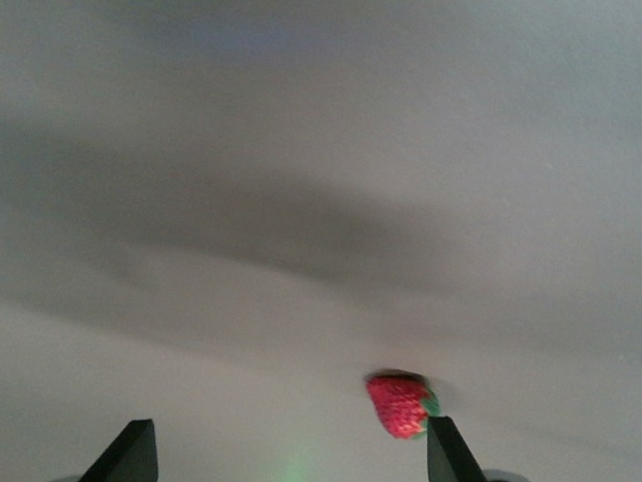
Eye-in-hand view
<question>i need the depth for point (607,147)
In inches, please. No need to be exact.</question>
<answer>I'd say 6 in.</answer>
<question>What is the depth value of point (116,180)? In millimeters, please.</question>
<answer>Maybe 198 mm.</answer>
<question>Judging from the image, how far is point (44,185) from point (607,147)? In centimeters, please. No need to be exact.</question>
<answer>Roughly 23 cm in a straight line.</answer>
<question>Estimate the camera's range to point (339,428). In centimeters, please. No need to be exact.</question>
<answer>Depth: 29 cm.</answer>
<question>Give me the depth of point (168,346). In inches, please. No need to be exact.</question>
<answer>10 in, roughly.</answer>
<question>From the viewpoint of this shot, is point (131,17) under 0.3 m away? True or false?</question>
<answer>true</answer>
